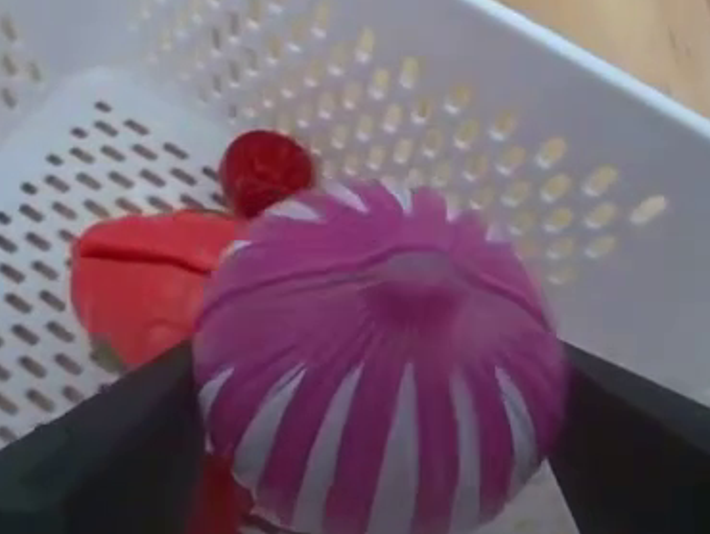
From the viewpoint of someone looking back toward the camera, is the toy right of the red fruit at (x=269, y=164)? Answer: no
Trimming a strip off just one side edge, which side, right or left, would you crop to cut out the toy but keep the red fruit at (x=269, y=164)? Answer: right
If you cropped rows off the top of the photo one at a time, which of the red fruit at (x=269, y=164) or the toy would disappear first? Answer: the red fruit
